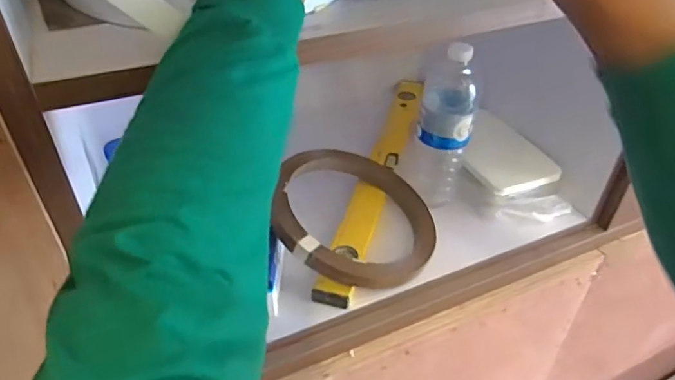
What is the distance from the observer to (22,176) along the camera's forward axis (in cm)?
33.5

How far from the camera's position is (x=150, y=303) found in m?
0.230

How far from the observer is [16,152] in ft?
1.070

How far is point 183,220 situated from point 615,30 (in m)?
0.224

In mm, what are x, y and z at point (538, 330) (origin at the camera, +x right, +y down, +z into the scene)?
(331, 231, 818)

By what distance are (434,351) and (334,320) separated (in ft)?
0.575

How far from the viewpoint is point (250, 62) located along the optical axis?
0.299 m

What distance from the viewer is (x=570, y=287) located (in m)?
0.777

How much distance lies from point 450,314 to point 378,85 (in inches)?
20.75

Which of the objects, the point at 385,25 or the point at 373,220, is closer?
the point at 373,220

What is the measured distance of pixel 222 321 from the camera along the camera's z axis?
10.07 inches

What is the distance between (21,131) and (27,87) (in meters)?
0.032

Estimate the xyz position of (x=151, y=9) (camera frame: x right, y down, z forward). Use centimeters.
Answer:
(-12.1, -11.7, 32.1)

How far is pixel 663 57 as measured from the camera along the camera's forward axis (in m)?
0.209

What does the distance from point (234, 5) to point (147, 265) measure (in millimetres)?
164

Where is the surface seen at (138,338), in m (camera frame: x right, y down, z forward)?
(-0.086, 0.064, 0.214)

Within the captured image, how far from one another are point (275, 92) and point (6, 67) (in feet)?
0.529

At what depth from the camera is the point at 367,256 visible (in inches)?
26.27

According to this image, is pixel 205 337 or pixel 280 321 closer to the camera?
pixel 205 337

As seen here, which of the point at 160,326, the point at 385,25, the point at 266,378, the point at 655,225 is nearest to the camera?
the point at 160,326

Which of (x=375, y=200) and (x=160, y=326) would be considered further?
(x=375, y=200)

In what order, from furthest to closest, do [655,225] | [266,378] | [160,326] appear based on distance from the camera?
[266,378] > [655,225] > [160,326]

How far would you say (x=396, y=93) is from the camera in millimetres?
1016
